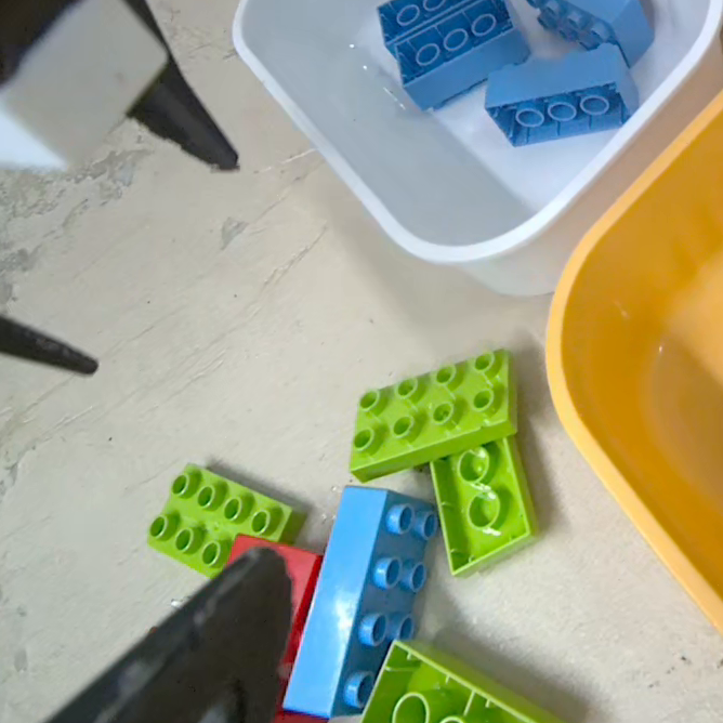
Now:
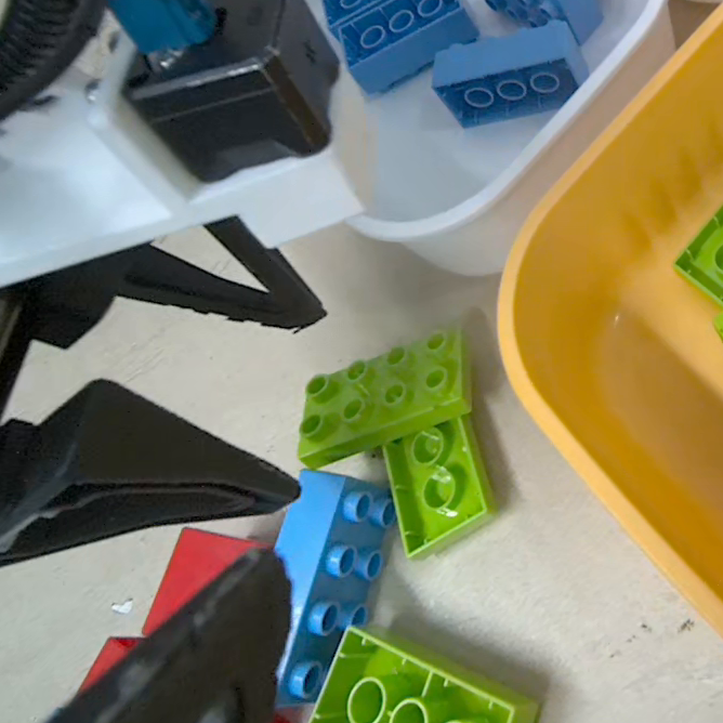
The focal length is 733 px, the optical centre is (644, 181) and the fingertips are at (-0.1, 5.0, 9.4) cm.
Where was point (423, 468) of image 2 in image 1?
[469, 486]
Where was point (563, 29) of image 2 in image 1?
[614, 52]
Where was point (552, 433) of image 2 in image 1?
[590, 456]
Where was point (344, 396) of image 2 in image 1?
[394, 411]
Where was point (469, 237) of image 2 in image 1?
[523, 261]
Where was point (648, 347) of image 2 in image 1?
[693, 377]
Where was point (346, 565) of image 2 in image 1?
[392, 577]
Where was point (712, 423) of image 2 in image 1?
out of view
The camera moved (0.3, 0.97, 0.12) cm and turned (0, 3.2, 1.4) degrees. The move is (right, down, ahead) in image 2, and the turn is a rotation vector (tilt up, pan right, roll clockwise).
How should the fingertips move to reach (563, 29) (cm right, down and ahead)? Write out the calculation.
Match in image 1: (614, 52)
Lens distortion: small, but non-square pixels can throw off triangulation
Estimated depth ≈ 32.2 cm
Right of the camera ≈ -3.6 cm
Down from the camera ≈ -6.2 cm
From the fingertips = (right, down, depth) - fingertips = (-3.6, -6.2, 32.2) - (-0.1, 5.0, 9.4) = (-3.5, -11.2, 22.8) cm
Between the fingers? no
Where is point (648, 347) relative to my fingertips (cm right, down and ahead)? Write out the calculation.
Match in image 1: (693, 377)
Lens distortion: small, but non-square pixels can throw off triangulation
Estimated depth ≈ 27.4 cm
Right of the camera ≈ 0.2 cm
Down from the camera ≈ 5.8 cm
From the fingertips = (right, down, depth) - fingertips = (0.2, 5.8, 27.4) - (-0.1, 5.0, 9.4) = (0.3, 0.8, 18.0) cm
Between the fingers? no
